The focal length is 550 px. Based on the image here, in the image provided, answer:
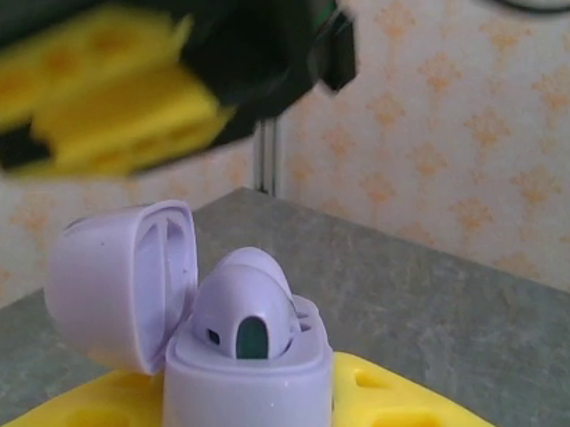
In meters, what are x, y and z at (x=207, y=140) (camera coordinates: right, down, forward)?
(-0.022, -0.020, 0.150)

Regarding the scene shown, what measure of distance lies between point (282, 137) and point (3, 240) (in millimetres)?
471

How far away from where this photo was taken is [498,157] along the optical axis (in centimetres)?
71.9

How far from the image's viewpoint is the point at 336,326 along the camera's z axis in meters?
0.595

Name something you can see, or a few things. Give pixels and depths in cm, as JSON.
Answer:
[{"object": "lilac case", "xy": [247, 406], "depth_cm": 5.6}, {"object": "lilac earbud", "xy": [247, 302], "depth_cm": 6.2}]

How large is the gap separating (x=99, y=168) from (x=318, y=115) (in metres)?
0.727

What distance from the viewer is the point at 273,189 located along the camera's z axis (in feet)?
3.076

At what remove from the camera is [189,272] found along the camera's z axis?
8.8 centimetres

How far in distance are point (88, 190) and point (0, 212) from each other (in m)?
0.113

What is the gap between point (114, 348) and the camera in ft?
0.198

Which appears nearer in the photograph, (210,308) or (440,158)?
(210,308)

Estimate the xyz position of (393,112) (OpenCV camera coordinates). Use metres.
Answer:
(0.152, -0.143, 0.780)

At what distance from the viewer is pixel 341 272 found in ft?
2.259

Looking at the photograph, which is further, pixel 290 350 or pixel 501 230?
pixel 501 230

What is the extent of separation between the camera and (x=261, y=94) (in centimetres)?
13.7

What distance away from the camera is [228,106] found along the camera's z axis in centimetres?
13.3

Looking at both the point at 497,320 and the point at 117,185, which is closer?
the point at 497,320

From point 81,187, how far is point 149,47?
1.917 feet
